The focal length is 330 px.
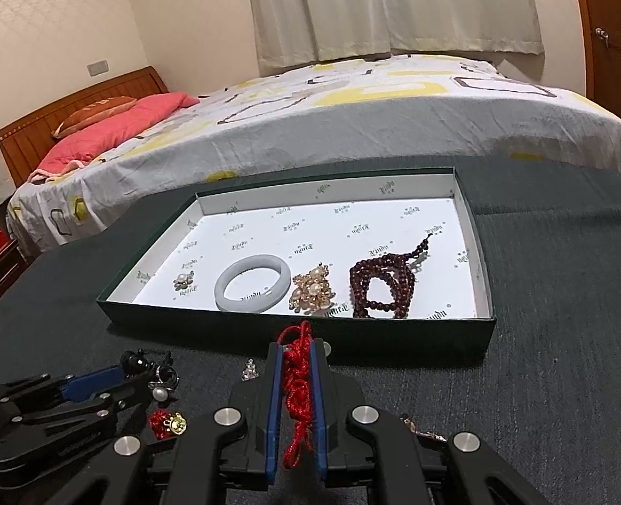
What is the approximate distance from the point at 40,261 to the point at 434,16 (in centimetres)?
196.5

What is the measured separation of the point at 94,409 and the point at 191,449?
0.135 meters

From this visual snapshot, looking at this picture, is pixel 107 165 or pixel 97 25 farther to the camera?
pixel 97 25

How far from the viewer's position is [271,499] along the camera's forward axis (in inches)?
5.32

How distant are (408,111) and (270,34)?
1.618 meters

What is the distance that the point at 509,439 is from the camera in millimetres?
131

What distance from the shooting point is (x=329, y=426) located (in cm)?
6.9

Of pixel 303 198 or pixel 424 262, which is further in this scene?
pixel 303 198

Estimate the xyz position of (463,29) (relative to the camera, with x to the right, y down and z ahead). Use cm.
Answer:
(83.6, -121.6, 131.9)

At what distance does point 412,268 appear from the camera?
0.258m

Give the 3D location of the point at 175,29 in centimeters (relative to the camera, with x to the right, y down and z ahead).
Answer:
(-91.4, -158.3, 175.3)

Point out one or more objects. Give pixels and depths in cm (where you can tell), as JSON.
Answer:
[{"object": "red cord charm", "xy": [297, 388]}, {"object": "gold pearl brooch", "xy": [313, 289], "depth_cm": 23.7}, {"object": "dark red bead bracelet", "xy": [383, 278]}, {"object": "pale bangle", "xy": [252, 283]}]

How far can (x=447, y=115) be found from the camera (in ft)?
1.545

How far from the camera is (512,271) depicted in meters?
0.228

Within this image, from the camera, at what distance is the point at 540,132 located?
0.423 metres

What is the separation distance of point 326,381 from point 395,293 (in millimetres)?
154

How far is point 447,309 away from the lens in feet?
0.705

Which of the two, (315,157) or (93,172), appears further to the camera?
(93,172)
